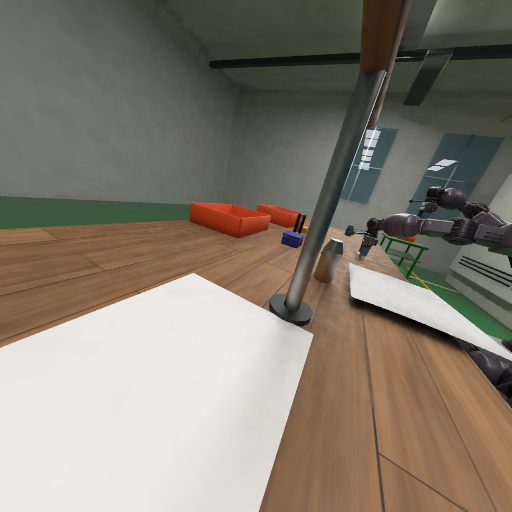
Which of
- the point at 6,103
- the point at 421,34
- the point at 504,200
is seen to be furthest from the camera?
the point at 504,200

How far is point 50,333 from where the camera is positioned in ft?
0.882

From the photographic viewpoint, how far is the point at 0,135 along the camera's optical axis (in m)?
2.810

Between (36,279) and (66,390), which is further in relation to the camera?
(36,279)

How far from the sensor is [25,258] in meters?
0.423

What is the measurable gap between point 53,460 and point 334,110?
7523 millimetres

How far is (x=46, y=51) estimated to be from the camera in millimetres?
2905

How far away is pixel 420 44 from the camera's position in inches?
136.11

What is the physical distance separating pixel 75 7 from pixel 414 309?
19.476 ft

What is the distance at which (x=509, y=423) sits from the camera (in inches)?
12.15

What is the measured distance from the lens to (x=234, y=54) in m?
4.947

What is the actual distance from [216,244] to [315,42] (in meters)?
5.719

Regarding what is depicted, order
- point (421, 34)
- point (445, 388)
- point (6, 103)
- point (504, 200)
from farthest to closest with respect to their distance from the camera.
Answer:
point (504, 200), point (421, 34), point (6, 103), point (445, 388)

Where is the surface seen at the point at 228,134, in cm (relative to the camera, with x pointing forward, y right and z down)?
(695.7, -103.8, -458.5)

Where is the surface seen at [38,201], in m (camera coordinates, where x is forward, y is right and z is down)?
(3.177, -3.749, -0.939)

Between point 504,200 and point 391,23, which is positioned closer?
point 391,23

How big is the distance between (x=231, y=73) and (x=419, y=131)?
18.857 ft

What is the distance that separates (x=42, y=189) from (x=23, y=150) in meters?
0.624

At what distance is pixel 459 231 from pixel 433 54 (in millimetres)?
4437

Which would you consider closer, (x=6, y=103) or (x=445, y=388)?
(x=445, y=388)

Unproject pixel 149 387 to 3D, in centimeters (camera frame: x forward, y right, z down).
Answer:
(23.3, -13.5, 16.6)

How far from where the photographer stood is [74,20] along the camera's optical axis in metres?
3.033

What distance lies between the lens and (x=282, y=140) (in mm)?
6410
